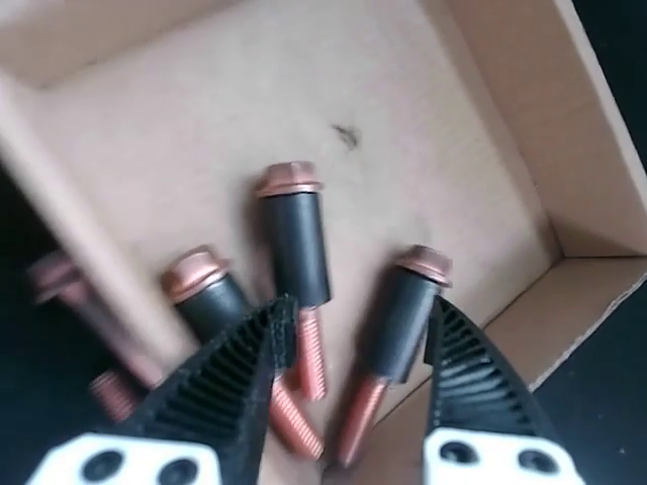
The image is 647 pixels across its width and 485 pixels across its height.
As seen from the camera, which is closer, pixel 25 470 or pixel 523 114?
pixel 25 470

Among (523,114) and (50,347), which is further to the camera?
(523,114)

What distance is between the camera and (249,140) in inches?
6.10

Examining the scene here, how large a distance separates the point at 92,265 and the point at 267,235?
0.063m

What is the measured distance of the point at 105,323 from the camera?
0.445 ft

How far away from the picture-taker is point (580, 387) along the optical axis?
0.213 m

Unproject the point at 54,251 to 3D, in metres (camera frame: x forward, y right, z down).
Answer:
(0.138, -0.079, 0.005)

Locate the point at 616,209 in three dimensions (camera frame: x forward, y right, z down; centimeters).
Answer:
(17.5, 11.3, -1.0)

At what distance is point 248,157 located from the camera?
6.09 inches

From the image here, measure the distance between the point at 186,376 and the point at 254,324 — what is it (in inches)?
1.00

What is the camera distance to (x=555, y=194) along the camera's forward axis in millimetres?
192

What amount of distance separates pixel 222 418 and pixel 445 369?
46mm

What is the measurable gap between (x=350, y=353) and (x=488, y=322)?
6.3 centimetres

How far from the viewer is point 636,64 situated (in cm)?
22.3

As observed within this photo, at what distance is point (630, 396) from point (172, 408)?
23.0 cm

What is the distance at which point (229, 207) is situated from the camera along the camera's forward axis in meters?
0.153

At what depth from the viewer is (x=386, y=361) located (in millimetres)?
158

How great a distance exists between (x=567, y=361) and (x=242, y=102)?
0.594ft

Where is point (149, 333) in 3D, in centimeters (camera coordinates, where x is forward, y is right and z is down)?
(10.6, -3.9, 2.3)

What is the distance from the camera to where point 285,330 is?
0.125m
